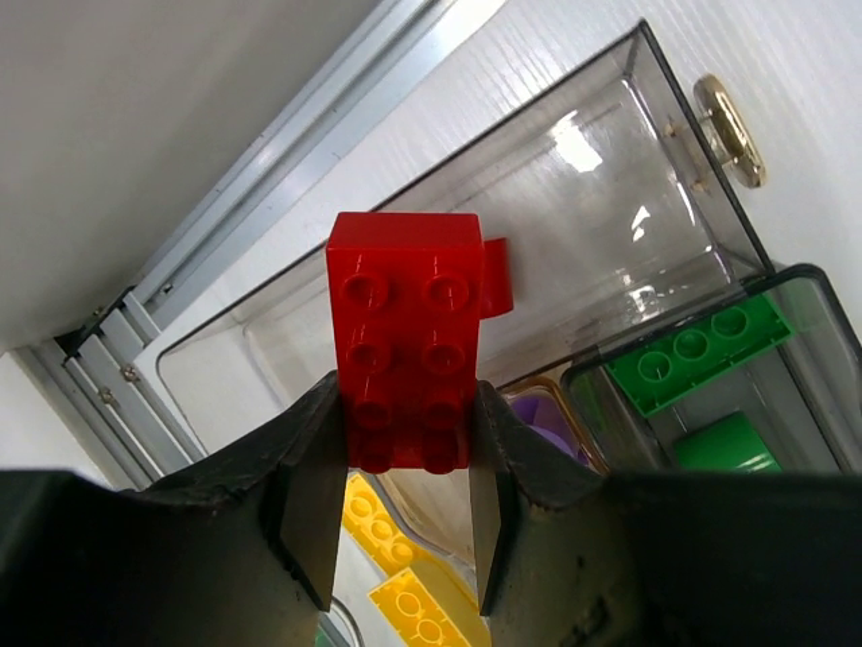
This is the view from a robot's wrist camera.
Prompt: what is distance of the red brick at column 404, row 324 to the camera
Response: The depth is 4.6 inches.

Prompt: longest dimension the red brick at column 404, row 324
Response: Approximately 2.5 inches.

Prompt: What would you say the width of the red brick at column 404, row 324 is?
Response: About 1.3 inches.

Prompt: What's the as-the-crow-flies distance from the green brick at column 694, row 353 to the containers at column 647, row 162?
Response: 3.0 inches or so.

